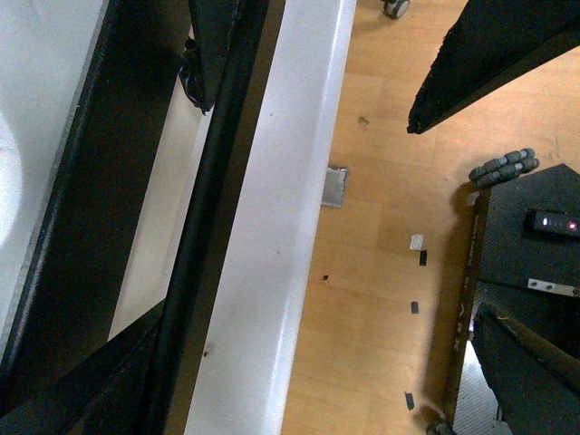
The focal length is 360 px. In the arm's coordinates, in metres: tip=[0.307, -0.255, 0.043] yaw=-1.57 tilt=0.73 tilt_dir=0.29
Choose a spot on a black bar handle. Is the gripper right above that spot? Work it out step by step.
Black bar handle: at (204, 273)
Where the gripper would land: (368, 289)
Gap right in the image ≈ -0.021 m
Gap up in the image ≈ 0.006 m
Image right, in the arm's axes = (cos(yaw), sin(yaw)) = (cos(-1.57), sin(-1.57)) = (0.001, -1.000)
Image up, in the arm's axes = (-sin(yaw), cos(yaw)) = (1.000, 0.001)
Move = gap right × image right + gap up × image up = -0.021 × (0.001, -1.000) + 0.006 × (1.000, 0.001) = (0.006, 0.021) m
Goal = tip + move = (0.307, -0.255) + (0.006, 0.021) = (0.313, -0.234) m
Length of the move = √(0.006² + 0.021²) = 0.022 m
Lined up (within 0.02 m)? 0.022 ≥ 0.02, so no
